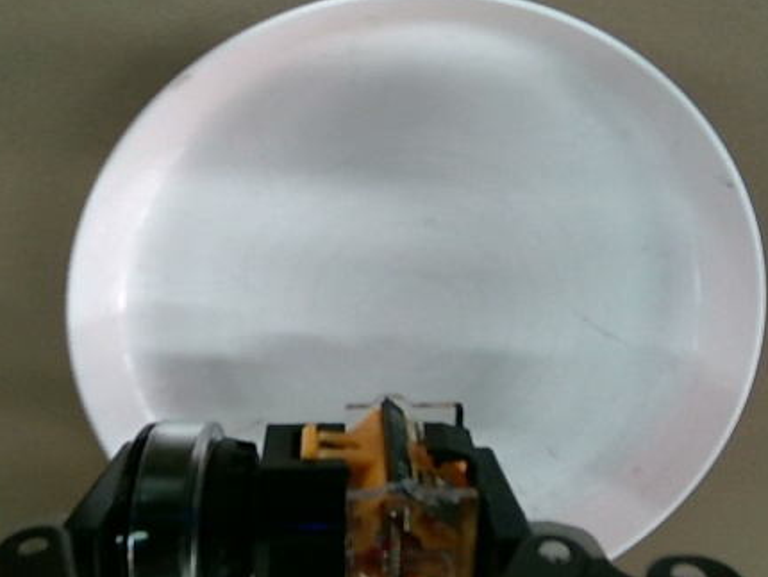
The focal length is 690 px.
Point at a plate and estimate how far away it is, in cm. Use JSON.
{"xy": [420, 193], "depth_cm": 19.1}
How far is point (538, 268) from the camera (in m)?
0.20
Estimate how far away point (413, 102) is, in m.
0.18
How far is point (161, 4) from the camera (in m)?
0.18
